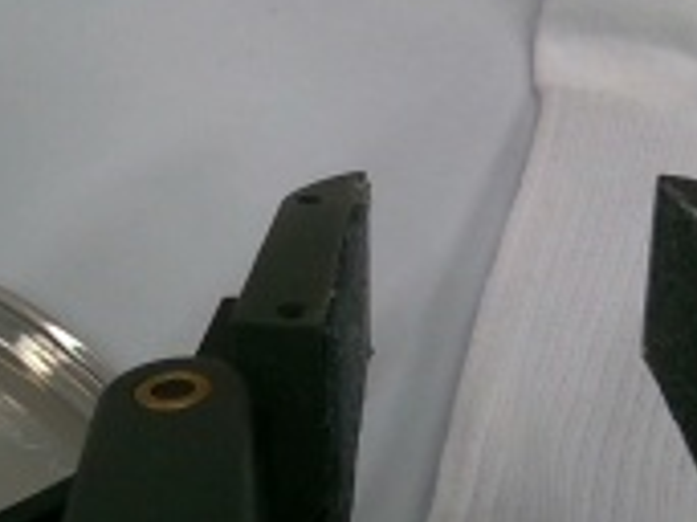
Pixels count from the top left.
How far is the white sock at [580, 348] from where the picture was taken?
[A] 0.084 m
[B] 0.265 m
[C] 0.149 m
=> [C]
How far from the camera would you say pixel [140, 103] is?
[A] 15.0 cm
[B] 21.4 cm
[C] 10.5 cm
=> [A]
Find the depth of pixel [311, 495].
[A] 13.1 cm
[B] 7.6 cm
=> [B]
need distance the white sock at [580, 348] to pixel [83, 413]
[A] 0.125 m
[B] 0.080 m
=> [B]
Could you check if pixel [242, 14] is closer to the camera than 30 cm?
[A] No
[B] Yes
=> [B]
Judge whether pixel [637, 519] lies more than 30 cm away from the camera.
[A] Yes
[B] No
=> [B]
